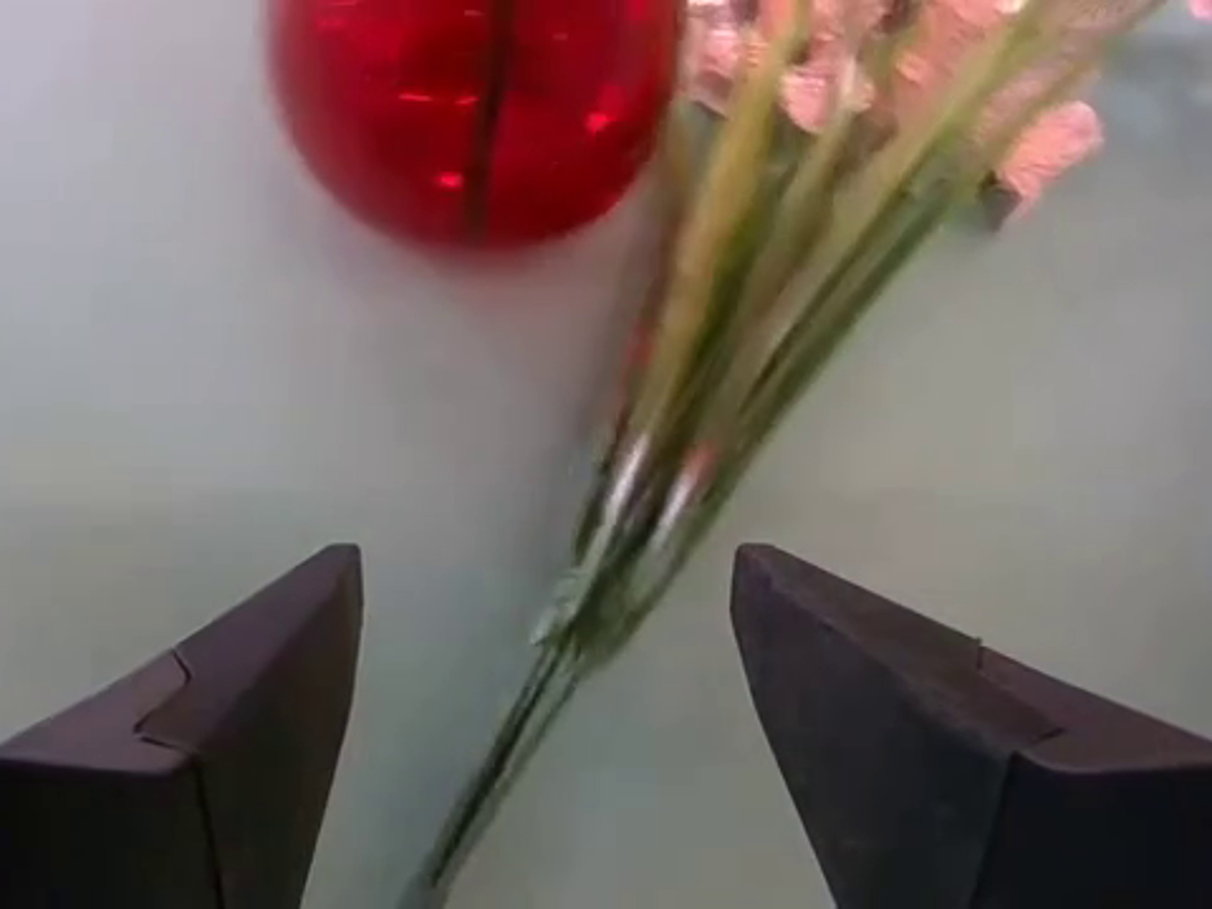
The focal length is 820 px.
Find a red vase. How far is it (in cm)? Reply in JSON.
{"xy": [475, 109], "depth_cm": 12.3}
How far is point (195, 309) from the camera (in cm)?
14.9
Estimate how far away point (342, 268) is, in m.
0.153
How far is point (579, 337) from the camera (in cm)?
15.5
